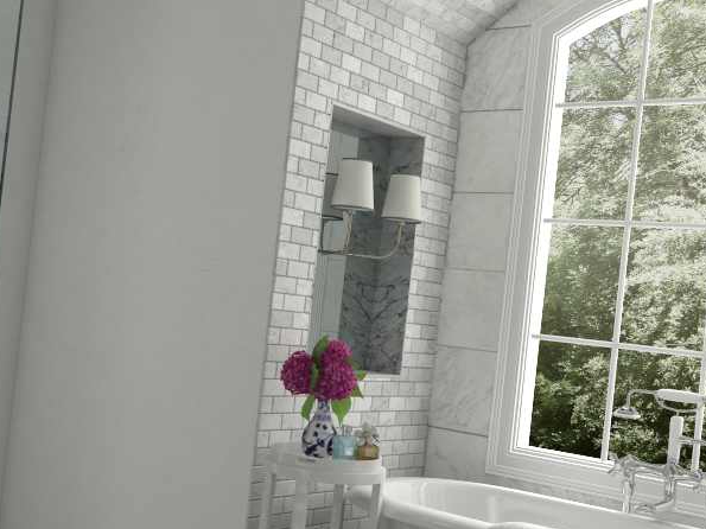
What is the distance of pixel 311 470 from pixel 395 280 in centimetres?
141

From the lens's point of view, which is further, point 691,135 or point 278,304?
point 691,135

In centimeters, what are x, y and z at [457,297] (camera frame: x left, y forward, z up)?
(-49, 495, -15)

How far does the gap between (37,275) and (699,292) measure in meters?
6.40

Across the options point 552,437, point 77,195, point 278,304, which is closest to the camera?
point 278,304

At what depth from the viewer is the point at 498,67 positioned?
4940mm

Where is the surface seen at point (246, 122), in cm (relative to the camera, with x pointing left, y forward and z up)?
(43, 421, 57)

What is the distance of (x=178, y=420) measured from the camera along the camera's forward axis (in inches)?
168

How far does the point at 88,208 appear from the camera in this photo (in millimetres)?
4738

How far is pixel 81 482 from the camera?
4.59 metres

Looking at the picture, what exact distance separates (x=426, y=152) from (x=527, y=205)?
1.69ft

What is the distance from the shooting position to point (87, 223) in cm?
473

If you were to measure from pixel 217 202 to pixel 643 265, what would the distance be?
6.36m

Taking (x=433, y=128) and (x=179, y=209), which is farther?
(x=433, y=128)

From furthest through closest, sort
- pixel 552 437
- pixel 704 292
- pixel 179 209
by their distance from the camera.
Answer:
pixel 552 437, pixel 704 292, pixel 179 209

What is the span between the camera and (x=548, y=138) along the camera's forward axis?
15.6 feet

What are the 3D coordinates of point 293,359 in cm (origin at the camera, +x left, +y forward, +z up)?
(22, 389, -35)

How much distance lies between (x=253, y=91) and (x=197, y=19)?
0.49 metres

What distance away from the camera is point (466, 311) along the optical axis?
491cm

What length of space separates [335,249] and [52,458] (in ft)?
5.25

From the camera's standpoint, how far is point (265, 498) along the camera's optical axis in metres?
3.87

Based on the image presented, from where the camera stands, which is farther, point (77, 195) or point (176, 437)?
point (77, 195)

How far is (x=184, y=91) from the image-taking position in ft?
14.6
